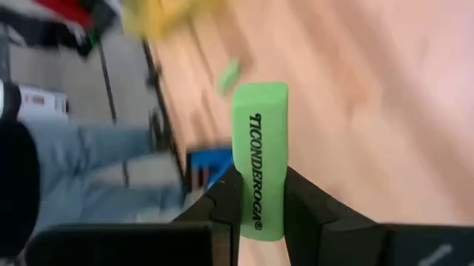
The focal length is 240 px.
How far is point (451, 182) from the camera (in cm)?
25.7
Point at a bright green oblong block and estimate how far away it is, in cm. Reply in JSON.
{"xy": [259, 140], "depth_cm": 8.8}
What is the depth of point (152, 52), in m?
0.572
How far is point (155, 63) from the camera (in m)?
0.563
